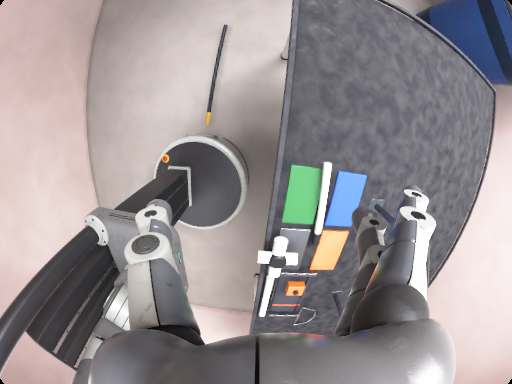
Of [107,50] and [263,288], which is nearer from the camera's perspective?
[263,288]

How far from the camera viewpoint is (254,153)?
49.21 inches

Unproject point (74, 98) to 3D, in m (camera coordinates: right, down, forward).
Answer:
(-1.482, -0.764, 0.915)

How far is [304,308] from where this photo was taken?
756mm

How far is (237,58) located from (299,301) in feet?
4.548

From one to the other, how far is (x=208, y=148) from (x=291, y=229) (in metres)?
0.646

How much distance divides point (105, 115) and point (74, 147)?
0.395 m

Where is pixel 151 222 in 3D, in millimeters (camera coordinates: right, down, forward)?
(-71, 21, 116)

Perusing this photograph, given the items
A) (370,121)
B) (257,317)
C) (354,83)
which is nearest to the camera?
(354,83)

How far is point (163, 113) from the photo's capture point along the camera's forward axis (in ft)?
3.753

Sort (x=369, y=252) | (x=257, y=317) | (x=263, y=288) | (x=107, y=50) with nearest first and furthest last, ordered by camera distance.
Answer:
(x=369, y=252)
(x=263, y=288)
(x=257, y=317)
(x=107, y=50)

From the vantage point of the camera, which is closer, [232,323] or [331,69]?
[331,69]

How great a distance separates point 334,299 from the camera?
2.320 feet

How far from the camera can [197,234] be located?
152.1cm

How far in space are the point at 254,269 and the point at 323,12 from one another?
1801 millimetres

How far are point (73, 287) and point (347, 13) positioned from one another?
3.231 feet

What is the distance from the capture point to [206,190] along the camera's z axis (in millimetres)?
1077

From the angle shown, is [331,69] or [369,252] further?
[331,69]

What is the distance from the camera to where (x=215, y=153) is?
99.2 cm

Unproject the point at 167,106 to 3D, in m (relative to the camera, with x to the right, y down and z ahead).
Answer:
(-0.608, -0.588, 1.125)

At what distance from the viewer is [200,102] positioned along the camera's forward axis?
1.120m

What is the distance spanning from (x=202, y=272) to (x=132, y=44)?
6.867ft

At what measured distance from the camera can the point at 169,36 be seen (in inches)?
36.12
